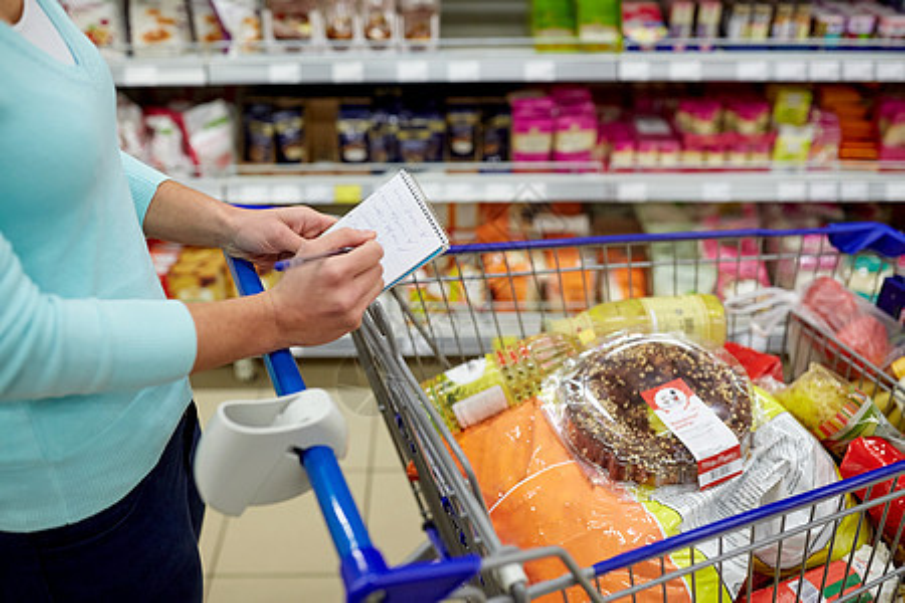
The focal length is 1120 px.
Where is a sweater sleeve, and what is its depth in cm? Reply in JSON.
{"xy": [141, 181], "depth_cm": 128.2}
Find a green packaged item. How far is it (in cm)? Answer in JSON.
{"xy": [497, 378], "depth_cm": 135.7}
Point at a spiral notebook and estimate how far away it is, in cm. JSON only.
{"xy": [399, 226], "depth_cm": 118.1}
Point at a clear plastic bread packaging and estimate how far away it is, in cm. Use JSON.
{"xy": [654, 411], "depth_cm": 124.2}
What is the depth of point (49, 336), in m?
0.965
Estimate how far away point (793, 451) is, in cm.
126.1
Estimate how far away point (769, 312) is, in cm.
161.2
